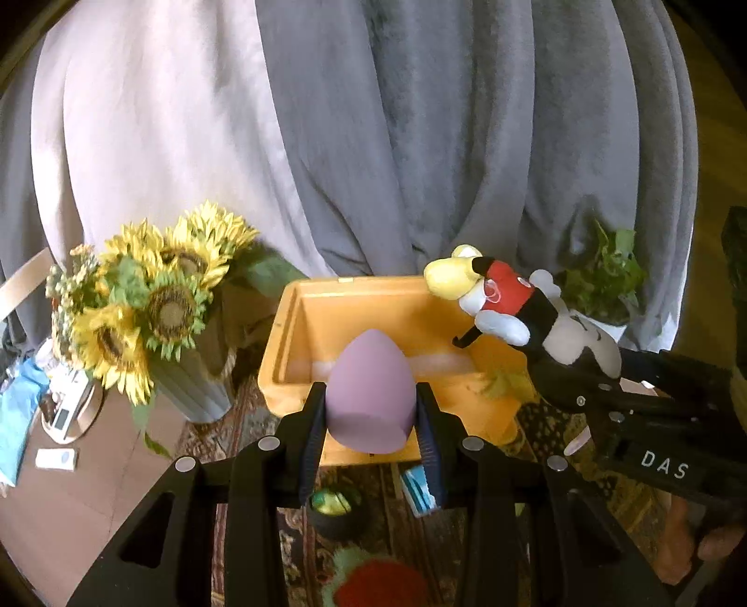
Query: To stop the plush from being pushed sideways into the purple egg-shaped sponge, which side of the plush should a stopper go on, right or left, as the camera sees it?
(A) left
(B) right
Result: A
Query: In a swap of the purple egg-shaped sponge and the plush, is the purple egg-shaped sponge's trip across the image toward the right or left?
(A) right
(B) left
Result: A
